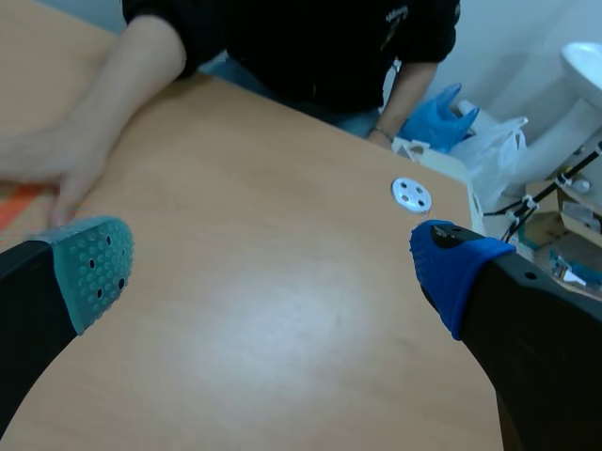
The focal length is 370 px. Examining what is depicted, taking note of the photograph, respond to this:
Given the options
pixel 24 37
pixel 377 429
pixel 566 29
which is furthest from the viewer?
pixel 566 29

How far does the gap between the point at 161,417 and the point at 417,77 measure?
85.8 cm

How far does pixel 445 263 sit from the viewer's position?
101 millimetres

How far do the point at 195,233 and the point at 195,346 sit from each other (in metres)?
0.134

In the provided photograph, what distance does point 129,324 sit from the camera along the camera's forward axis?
1.161 ft

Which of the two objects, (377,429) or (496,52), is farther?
(496,52)

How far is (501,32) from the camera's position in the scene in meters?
1.751

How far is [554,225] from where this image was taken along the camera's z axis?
165.2cm

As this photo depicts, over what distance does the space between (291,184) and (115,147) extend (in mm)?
237

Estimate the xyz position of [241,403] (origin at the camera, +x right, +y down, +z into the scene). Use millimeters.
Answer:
(-62, 170, 346)

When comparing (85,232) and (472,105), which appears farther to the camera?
(472,105)

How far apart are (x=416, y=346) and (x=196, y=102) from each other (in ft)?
1.550

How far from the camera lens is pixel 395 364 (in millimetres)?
423

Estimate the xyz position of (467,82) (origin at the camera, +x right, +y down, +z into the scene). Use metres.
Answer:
(0.846, -0.748, 1.927)

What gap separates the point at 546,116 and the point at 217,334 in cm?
227.2

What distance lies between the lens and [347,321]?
435 mm

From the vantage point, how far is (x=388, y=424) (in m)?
0.380

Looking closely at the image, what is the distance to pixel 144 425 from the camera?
311 mm

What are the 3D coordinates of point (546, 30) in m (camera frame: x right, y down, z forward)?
(1.205, -0.974, 1.827)

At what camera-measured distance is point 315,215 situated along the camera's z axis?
20.31 inches

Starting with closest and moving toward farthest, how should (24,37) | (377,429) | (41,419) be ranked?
(41,419), (377,429), (24,37)

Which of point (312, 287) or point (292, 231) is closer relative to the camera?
point (312, 287)

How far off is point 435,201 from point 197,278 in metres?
0.414
